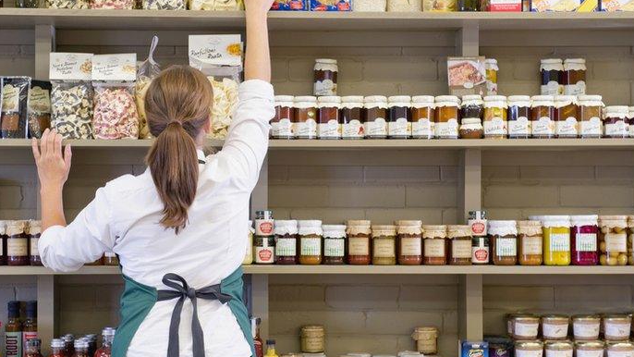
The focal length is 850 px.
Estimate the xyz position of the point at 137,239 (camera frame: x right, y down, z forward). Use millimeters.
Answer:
(-415, 140, 1940)

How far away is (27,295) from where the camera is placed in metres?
3.23

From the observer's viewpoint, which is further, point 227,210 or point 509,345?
point 509,345

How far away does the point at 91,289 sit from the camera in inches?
128

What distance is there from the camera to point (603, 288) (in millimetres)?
3398

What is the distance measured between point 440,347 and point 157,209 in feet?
5.86

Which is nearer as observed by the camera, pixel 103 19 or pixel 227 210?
pixel 227 210

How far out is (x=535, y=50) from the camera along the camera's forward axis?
3.42 m

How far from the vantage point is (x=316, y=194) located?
334 cm

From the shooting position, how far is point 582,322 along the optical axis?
10.3 feet

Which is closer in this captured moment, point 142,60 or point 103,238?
point 103,238

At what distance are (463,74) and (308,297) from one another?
3.39ft

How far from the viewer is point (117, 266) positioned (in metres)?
2.92

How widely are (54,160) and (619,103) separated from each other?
221cm

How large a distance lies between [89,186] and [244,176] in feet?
4.77

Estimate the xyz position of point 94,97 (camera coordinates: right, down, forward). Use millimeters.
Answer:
(-775, -282, 2936)

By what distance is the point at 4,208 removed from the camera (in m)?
3.23

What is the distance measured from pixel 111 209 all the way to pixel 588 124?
1833mm

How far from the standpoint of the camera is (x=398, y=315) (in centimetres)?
335

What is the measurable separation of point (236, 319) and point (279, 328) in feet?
4.26

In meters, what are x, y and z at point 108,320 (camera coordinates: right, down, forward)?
(-0.81, 0.55, 3.26)
